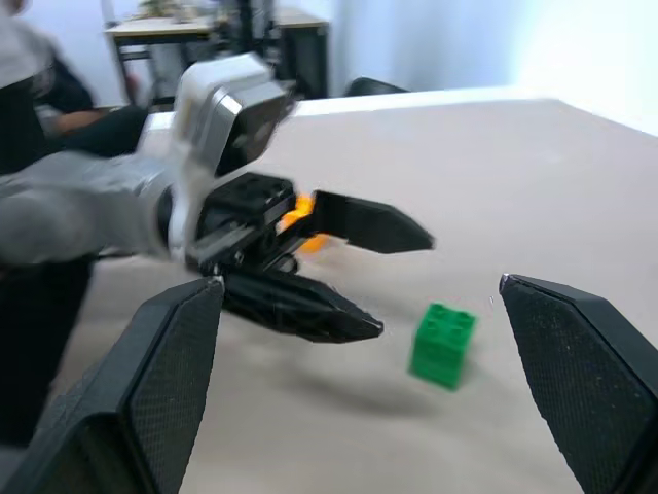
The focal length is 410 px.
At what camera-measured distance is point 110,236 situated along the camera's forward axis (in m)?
0.241

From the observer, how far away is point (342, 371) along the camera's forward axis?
248mm

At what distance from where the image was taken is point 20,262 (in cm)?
24.5

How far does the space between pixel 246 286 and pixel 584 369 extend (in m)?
0.142

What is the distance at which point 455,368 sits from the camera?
23.0 cm

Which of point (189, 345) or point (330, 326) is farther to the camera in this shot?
point (330, 326)

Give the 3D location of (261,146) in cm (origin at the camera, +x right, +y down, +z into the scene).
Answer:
(-3.1, -5.1, 20.8)

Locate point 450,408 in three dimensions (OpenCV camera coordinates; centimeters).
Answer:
(7.2, 9.1, 22.6)

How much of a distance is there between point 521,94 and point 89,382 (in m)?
0.941

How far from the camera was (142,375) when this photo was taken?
0.061m

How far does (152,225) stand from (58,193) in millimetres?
65

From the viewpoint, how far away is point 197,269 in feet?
0.636

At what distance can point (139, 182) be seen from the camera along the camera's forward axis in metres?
0.217

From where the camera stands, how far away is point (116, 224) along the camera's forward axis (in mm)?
233

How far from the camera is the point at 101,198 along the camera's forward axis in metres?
0.227

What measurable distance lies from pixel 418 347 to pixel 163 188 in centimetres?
16.8

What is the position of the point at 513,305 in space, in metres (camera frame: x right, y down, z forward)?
(0.046, 0.014, 0.098)

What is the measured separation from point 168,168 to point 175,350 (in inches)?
6.57

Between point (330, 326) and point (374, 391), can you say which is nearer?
point (330, 326)

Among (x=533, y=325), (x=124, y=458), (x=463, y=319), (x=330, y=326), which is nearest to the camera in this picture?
(x=124, y=458)

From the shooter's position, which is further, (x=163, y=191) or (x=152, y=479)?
(x=163, y=191)

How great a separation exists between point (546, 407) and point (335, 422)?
0.507 ft

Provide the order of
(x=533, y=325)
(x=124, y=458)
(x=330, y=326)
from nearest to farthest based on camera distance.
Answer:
(x=124, y=458)
(x=533, y=325)
(x=330, y=326)
